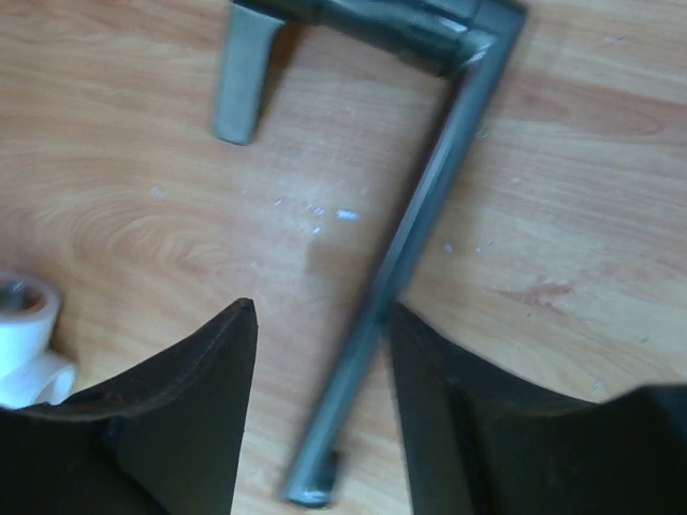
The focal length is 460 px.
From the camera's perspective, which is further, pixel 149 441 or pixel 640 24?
pixel 640 24

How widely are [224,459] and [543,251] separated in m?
0.121

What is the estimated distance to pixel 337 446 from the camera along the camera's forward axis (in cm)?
19.9

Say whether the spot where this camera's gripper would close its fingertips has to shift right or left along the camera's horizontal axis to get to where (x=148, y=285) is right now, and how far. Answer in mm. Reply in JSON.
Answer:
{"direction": "left", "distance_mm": 73}

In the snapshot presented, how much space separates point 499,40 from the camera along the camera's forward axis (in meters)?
0.124

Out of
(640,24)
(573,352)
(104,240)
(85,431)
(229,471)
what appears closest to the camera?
(85,431)

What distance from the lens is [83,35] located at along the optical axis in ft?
0.572

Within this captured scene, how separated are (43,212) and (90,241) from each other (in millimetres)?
26

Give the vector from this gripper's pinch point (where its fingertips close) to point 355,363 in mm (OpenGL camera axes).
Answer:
(16, -19, -11)

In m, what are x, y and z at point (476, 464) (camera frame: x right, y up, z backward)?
(0.018, -0.029, -0.065)

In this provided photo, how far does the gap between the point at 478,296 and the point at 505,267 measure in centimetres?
1.4

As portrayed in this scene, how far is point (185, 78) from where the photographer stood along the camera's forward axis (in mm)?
170

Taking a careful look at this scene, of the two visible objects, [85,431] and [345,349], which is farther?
[345,349]

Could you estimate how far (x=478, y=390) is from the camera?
0.077m

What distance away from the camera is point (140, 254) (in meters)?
0.194

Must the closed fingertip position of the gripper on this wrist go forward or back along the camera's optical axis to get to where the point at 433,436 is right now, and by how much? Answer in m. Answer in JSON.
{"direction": "back", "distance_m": 0.060}

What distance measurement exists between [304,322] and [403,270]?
5.6 centimetres

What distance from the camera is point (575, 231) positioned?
156mm

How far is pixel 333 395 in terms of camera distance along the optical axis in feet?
0.546

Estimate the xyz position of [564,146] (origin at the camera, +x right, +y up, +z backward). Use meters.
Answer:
(0.071, 0.036, -0.150)

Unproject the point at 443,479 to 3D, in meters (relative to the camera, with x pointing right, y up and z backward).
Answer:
(0.018, -0.039, -0.081)

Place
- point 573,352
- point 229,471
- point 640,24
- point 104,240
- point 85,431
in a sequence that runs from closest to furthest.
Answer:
point 85,431
point 229,471
point 640,24
point 573,352
point 104,240

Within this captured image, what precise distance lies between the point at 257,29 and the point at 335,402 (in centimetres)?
12.8

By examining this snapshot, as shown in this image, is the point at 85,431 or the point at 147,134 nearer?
the point at 85,431

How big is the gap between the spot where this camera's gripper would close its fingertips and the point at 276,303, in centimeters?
4.1

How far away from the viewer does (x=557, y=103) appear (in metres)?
0.147

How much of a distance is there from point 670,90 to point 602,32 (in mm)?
27
